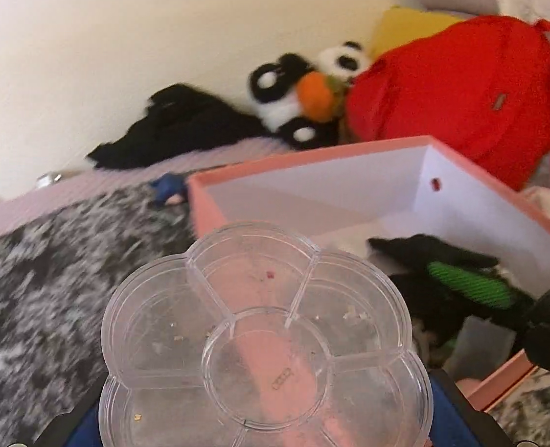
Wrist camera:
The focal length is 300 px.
> What's the camera's distance to the surface at (295, 337), in centimeters?
8.6 cm
> Would the surface at (239, 319) be more than 4 cm from the camera in this shot? Write 1 for yes and 0 for no.
1
> Quick one: depth of the surface at (245, 238), in centimeters?
10.4 cm
> Camera-to-surface at (329, 396) range, in centimeters?
7.7 cm
> In terms of depth, which comes first from the camera: the surface at (115, 305) or the surface at (168, 443)?
the surface at (168, 443)
> What depth would a depth sensor at the camera report for the surface at (339, 296), in centimeters?
9.6 cm
> What is the distance between the surface at (339, 296) and the surface at (115, 305), measured point to point, in centimeters?
7.3 cm
